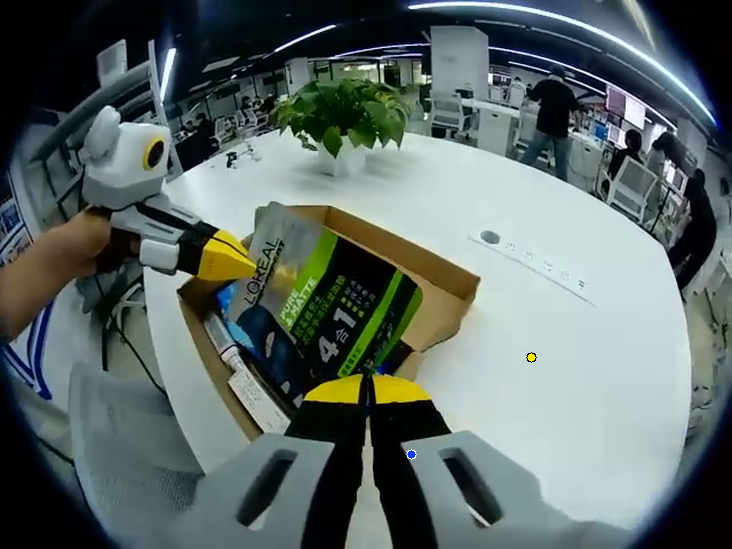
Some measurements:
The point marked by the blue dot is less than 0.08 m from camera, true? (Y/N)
Y
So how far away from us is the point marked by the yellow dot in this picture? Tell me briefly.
From the lens, the point marked by the yellow dot is about 0.249 m away.
